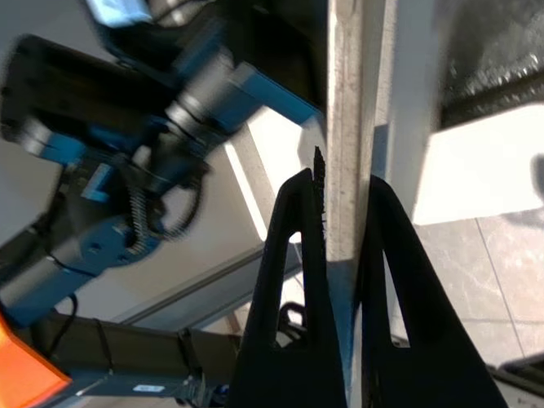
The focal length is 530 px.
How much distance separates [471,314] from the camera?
1.95 metres

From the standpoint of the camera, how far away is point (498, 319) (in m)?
1.86

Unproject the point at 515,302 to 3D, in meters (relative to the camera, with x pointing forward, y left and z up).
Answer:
(1.788, -0.839, -0.339)

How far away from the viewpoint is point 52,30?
2.494 ft

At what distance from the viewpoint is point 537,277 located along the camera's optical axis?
1.69 metres

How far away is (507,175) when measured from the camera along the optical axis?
54.8 centimetres

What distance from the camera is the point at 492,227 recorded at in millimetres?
1758

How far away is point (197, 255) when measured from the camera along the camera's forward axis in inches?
33.82

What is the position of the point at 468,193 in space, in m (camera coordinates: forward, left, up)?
(0.594, -0.224, 0.012)

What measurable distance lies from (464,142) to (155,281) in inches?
19.55

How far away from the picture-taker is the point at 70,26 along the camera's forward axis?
0.78 meters

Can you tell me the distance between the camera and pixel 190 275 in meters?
0.85

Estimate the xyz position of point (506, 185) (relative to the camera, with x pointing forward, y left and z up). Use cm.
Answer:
(55.1, -25.0, 2.0)
